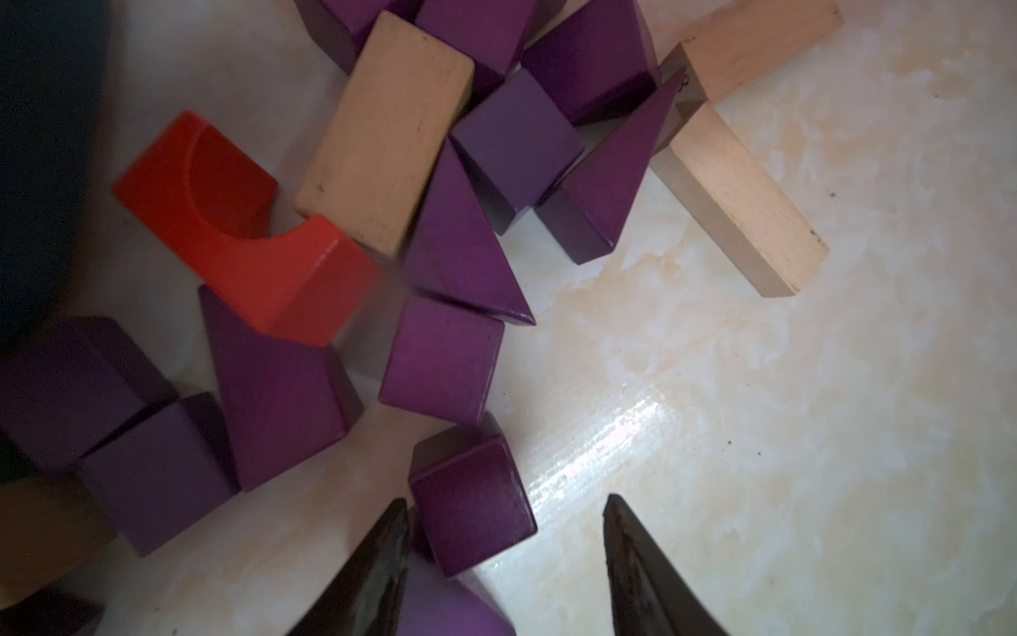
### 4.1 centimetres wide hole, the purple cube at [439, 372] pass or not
yes

